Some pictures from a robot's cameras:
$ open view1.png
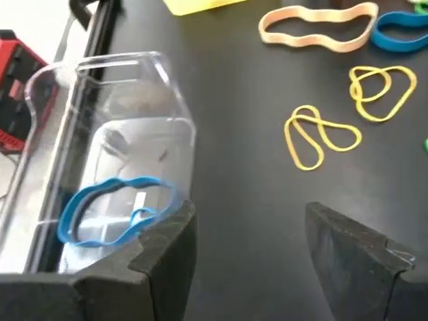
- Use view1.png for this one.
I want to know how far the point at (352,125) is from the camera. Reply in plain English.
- Measured from the camera, the point at (352,125) is 31 cm away.
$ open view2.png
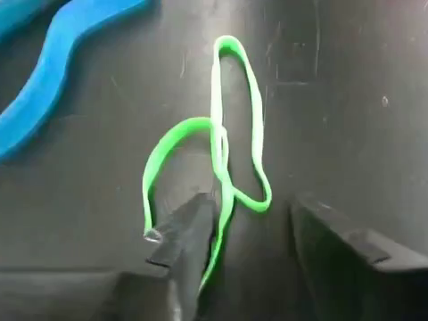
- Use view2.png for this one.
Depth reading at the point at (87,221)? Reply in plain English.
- The camera's distance to the point at (87,221) comes out to 12 cm.
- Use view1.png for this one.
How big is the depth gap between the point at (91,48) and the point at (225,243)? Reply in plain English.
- The additional distance from the camera to the point at (91,48), beyond the point at (225,243), is 16 cm.
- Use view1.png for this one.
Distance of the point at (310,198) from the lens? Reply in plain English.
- Looking through the camera, the point at (310,198) is about 30 cm away.
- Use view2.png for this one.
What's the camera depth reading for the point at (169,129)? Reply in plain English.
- The point at (169,129) is at a depth of 13 cm.
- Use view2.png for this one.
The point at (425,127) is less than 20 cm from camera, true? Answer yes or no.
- yes
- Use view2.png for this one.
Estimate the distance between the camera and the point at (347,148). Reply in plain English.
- The camera's distance to the point at (347,148) comes out to 12 cm.
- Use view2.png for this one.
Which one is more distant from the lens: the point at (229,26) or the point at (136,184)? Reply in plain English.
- Of the point at (229,26) and the point at (136,184), the one with the larger depth is the point at (229,26).
